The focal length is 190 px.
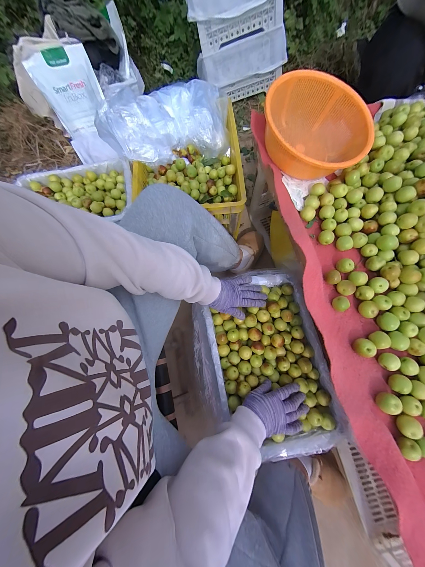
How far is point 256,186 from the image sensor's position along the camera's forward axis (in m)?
0.757

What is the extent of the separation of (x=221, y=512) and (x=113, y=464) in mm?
200

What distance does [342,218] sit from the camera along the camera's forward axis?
461 millimetres

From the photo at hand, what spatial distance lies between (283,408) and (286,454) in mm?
109

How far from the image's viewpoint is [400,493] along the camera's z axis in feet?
0.923

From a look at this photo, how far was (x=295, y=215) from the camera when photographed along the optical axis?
0.464 metres

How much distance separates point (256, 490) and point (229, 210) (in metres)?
0.719

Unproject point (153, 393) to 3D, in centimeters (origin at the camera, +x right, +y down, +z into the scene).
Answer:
(-11.8, 21.7, 38.1)

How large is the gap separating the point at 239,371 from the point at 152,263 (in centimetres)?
35.8

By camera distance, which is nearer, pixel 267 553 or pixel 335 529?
pixel 267 553

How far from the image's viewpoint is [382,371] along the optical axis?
1.221ft

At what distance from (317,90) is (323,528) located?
48.90 inches

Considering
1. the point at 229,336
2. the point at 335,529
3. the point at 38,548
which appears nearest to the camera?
the point at 38,548

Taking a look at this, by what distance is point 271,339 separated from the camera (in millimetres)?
515

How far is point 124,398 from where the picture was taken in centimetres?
20.9

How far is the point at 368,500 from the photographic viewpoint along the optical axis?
565 millimetres

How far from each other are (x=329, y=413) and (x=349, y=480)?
0.337 m

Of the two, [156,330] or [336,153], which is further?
[336,153]

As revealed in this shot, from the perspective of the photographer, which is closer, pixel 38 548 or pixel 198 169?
pixel 38 548

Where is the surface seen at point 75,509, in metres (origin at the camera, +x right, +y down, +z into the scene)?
(-0.097, 0.160, 0.137)

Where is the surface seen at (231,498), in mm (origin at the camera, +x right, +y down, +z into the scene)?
(28, 312, 280)

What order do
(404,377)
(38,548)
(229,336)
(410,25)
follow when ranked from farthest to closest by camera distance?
(410,25) > (229,336) > (404,377) > (38,548)

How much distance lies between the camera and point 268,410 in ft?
1.351
